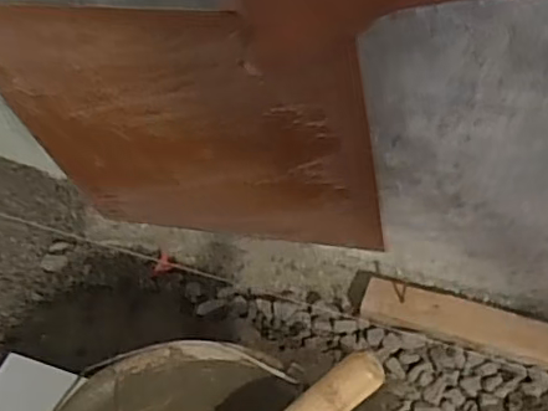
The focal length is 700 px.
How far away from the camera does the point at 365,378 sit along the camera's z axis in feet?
1.76

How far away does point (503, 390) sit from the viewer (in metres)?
0.78

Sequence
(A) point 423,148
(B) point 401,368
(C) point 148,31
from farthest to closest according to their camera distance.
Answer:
(B) point 401,368
(A) point 423,148
(C) point 148,31

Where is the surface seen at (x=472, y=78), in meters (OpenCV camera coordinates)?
(0.186, -0.118, 0.651)

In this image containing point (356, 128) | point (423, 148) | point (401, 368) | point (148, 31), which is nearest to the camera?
point (148, 31)

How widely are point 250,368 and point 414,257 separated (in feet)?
1.13

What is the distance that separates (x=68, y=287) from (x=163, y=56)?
40.2 centimetres

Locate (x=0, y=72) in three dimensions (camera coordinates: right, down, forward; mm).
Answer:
(-278, -135, 726)

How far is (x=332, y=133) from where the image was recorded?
26.76 inches

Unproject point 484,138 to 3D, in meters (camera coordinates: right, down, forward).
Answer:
(0.212, -0.068, 0.703)

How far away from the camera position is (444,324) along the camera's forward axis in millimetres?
840

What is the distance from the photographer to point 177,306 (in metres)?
0.87

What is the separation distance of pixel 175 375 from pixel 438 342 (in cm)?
35.5

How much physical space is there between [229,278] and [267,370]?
1.136 ft

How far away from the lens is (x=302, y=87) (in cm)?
62.9

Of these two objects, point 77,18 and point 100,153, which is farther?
point 100,153

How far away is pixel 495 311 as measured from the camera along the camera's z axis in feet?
2.75

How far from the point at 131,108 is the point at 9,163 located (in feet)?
1.43

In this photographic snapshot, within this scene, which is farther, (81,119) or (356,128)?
(81,119)

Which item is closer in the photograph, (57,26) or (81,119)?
(57,26)

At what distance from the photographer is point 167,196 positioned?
0.87 m

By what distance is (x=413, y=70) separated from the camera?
2.192ft

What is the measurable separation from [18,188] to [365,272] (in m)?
0.52
